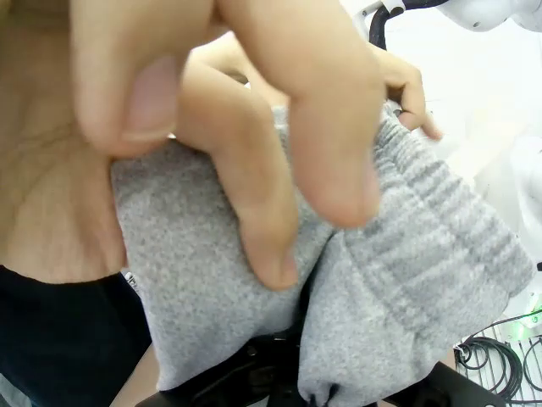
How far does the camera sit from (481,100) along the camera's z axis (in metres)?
1.25

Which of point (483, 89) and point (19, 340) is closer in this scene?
point (19, 340)

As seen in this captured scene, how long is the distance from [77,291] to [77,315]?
0.04 m

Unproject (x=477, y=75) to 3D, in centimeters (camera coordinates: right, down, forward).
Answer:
(103.6, -66.6, 119.3)

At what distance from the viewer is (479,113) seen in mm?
1282

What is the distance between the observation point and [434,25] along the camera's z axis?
45.53 inches

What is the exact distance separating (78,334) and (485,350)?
811mm

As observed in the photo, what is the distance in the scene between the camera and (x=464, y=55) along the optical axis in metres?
1.17

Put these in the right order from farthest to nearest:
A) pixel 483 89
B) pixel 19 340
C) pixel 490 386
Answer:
1. pixel 483 89
2. pixel 490 386
3. pixel 19 340

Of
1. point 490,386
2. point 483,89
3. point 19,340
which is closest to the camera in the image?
point 19,340

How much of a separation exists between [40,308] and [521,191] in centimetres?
90.2

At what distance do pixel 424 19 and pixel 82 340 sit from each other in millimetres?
1741

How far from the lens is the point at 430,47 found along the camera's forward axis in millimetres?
1221

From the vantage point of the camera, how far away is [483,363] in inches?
18.35

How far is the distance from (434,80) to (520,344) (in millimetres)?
1279

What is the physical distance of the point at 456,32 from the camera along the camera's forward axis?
1134 millimetres

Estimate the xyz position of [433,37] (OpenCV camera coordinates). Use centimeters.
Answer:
(79.3, -83.0, 119.2)

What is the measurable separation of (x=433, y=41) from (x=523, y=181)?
111.5 centimetres

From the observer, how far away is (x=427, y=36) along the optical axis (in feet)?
3.93

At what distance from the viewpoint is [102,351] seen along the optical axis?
483 millimetres

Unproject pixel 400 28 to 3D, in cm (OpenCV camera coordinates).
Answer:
(63.3, -87.2, 122.3)

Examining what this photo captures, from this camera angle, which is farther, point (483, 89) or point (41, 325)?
point (483, 89)
